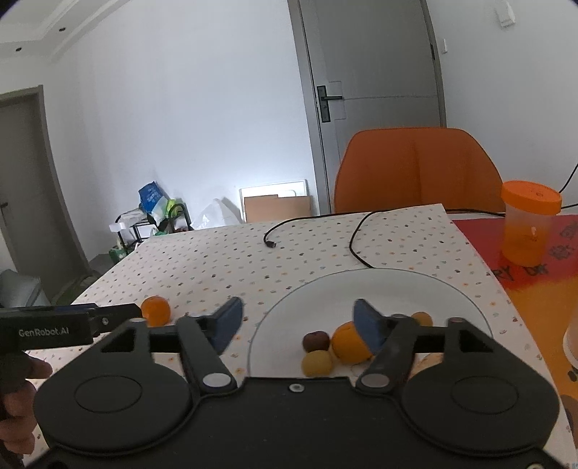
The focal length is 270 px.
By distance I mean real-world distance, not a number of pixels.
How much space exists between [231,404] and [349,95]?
1.680m

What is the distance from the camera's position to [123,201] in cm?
196.6

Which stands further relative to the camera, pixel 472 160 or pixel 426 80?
pixel 426 80

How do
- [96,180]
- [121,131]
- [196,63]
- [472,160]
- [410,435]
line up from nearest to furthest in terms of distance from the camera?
[410,435] < [472,160] < [196,63] < [121,131] < [96,180]

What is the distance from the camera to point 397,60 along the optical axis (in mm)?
1282

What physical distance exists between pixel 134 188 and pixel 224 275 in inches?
78.64

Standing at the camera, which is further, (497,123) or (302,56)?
(302,56)

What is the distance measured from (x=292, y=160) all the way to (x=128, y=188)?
4.589 feet

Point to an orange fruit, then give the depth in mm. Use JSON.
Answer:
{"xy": [348, 344], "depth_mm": 209}

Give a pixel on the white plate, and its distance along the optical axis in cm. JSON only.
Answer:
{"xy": [397, 284], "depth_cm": 27.2}

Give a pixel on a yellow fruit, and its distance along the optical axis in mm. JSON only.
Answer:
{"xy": [317, 363], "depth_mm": 205}

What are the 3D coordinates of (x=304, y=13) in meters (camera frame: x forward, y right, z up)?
(1.215, 0.040, 1.382)

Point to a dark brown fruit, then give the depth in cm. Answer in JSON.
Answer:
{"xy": [316, 341], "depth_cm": 22.9}

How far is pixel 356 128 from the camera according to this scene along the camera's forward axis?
151.7 centimetres

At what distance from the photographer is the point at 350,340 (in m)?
0.209

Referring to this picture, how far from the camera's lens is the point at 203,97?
1543 millimetres

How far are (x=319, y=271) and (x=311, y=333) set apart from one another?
0.142 m

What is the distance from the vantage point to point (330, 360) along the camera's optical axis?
0.677 feet

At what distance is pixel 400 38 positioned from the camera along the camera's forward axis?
121.1 centimetres

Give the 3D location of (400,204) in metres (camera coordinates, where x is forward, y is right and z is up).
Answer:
(0.674, 0.270, 0.093)

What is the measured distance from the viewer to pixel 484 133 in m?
0.973
